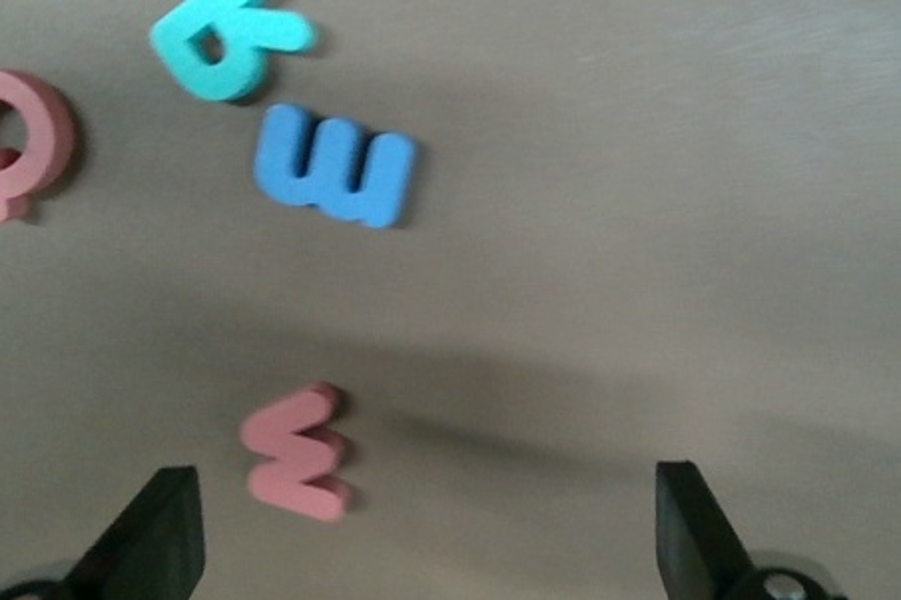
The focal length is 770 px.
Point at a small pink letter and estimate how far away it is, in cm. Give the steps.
Location: (300, 455)
Edges: (288, 395), (304, 515)
Span in pixels = √((304 − 288)² + (515 − 395)²) = 121 px
Actual span ≈ 3.3 cm
Depth = focal length × actual span / span in pixels = 770 × 3.3 / 121 = 21.0 cm
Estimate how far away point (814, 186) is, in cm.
19.0
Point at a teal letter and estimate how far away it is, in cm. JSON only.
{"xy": [222, 36], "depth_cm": 18.8}
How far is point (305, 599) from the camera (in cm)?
21.5
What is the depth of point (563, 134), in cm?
19.3
